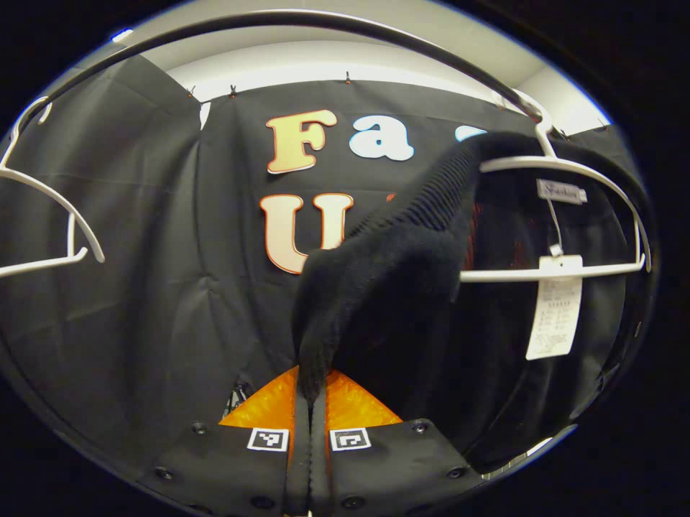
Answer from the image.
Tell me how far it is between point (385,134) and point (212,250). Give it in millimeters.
917 millimeters.

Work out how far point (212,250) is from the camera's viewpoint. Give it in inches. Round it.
33 inches.

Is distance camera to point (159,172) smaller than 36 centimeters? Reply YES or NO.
NO.

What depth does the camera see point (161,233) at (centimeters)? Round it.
60 centimeters.

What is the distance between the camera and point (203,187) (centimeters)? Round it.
83 centimeters.

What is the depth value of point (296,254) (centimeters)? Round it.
86 centimeters.

